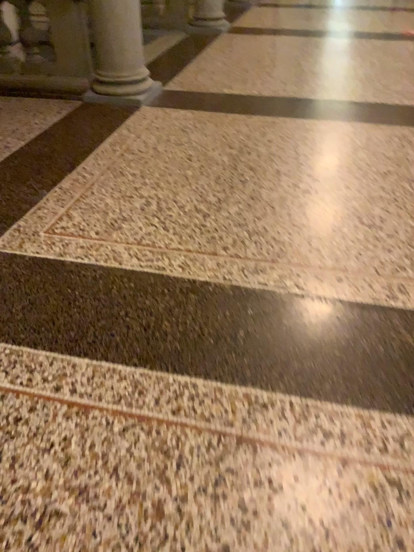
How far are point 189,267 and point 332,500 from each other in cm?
114

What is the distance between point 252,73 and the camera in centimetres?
496

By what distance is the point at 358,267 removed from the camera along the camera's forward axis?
211cm

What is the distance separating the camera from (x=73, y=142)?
334cm

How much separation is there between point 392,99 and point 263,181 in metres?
2.20

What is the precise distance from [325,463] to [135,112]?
330 centimetres

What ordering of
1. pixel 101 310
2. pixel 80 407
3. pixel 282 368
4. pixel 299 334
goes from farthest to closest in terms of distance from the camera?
pixel 101 310
pixel 299 334
pixel 282 368
pixel 80 407

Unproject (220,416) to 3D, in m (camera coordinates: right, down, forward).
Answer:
(0.04, 0.46, 1.46)

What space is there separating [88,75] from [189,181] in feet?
6.18

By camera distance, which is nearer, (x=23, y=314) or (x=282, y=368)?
(x=282, y=368)

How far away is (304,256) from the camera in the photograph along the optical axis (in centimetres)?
218

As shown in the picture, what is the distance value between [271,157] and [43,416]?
2.30 m

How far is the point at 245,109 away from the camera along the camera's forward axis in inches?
156

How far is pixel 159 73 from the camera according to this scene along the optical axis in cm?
484

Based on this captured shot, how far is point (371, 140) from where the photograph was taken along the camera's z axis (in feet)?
11.2

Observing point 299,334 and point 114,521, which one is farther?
point 299,334

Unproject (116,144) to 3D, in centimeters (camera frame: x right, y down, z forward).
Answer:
(-64, -90, 331)

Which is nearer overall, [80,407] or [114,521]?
[114,521]

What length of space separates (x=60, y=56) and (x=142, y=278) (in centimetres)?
293

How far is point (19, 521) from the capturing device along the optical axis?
3.92 ft

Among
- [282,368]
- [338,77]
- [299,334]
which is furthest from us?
[338,77]

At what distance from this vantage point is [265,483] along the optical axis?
128 cm

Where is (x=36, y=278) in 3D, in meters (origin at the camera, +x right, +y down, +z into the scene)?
(-0.75, 0.04, 2.03)
